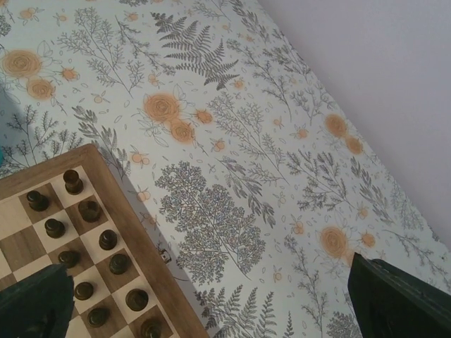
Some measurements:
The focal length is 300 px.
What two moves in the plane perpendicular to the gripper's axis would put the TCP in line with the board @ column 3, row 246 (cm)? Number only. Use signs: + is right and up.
-18.8, -10.0

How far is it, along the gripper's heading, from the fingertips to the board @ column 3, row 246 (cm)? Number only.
13.3

